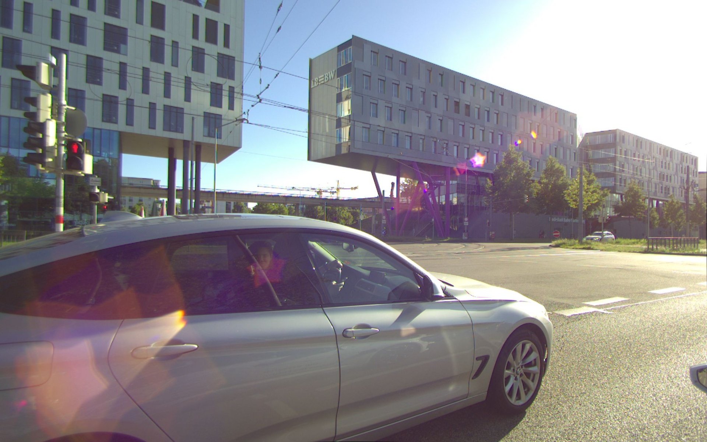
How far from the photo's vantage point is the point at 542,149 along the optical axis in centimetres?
7822

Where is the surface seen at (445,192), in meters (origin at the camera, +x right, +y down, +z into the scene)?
(15.49, -5.15, 62.68)

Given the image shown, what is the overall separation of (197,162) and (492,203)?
41.1 metres

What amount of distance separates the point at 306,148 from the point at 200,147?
1832cm

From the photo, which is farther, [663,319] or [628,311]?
[628,311]

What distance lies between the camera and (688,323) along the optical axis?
5.83 meters

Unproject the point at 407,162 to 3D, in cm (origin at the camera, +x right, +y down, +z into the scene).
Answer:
(889, -1009, 6257)

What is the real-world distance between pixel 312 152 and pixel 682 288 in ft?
174

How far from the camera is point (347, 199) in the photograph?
76.8 m

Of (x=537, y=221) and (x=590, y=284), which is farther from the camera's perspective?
(x=537, y=221)

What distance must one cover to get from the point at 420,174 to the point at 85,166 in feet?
196

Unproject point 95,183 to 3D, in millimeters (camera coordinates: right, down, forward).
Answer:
(-10956, -1616, 15267)

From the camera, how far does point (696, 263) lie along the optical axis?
50.8 feet

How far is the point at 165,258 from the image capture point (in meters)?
2.35

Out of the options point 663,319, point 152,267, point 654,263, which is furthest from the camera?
point 654,263

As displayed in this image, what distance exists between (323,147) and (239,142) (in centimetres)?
1591

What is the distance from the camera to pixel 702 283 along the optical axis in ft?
32.0

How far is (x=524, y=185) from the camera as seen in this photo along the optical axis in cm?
5197

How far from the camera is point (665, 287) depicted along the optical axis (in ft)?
29.7

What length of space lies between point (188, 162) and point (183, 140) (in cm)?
674

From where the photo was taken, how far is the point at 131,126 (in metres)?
37.7

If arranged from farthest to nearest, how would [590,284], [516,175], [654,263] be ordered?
1. [516,175]
2. [654,263]
3. [590,284]

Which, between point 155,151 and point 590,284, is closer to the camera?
point 590,284
